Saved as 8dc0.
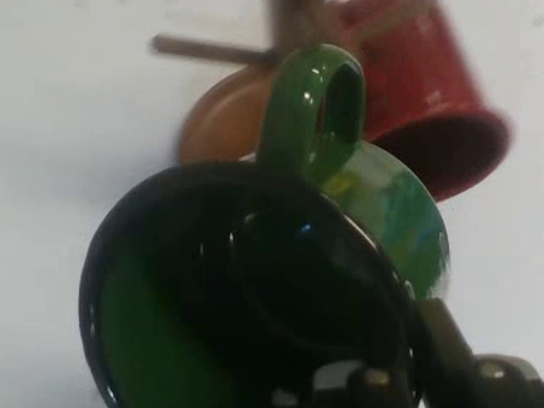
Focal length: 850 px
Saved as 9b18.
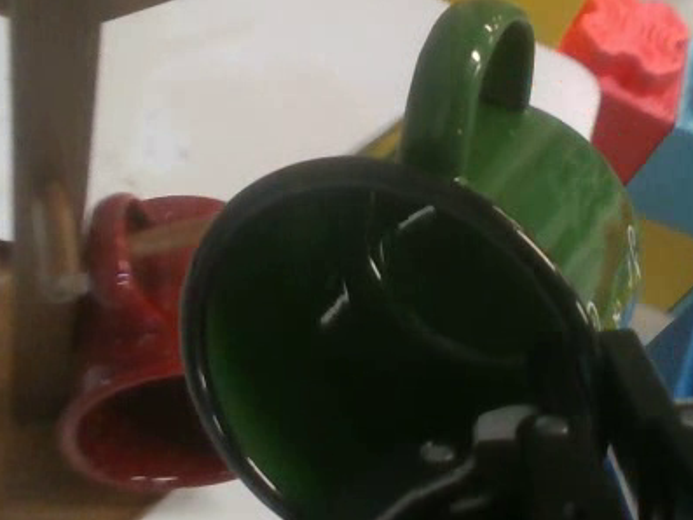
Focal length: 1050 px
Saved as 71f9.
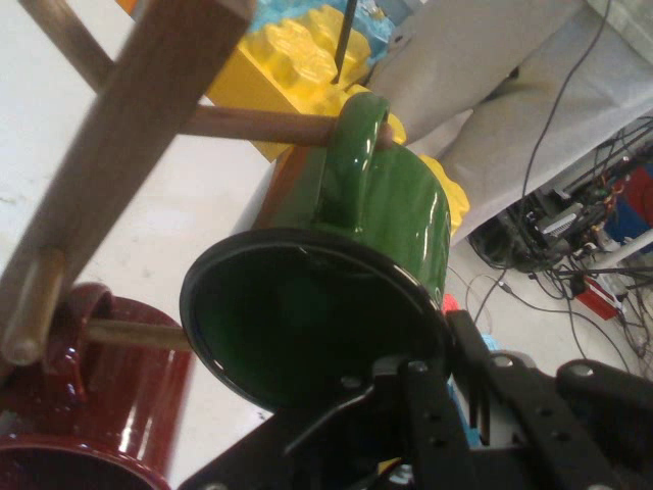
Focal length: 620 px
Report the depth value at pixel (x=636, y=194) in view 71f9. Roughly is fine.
Its depth is about 250 cm.
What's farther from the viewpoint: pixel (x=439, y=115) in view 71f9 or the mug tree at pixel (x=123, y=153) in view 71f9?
Pixel (x=439, y=115) in view 71f9 is the farther one.
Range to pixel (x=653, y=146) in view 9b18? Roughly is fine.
113 cm or so.
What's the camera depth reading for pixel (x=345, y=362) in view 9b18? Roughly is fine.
That's 24 cm.
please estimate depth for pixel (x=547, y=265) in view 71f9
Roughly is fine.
201 cm, roughly.
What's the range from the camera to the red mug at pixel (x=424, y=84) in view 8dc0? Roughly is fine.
About 43 cm.
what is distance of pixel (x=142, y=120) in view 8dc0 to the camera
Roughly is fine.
I'd estimate 56 cm.
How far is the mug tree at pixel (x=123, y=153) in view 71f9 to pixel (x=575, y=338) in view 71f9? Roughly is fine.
Close to 209 cm.
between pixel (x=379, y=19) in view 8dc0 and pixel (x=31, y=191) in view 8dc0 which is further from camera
Pixel (x=31, y=191) in view 8dc0.
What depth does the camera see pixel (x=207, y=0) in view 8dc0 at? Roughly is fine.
Depth: 60 cm.
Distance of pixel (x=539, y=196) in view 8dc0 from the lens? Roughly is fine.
Depth: 54 cm.
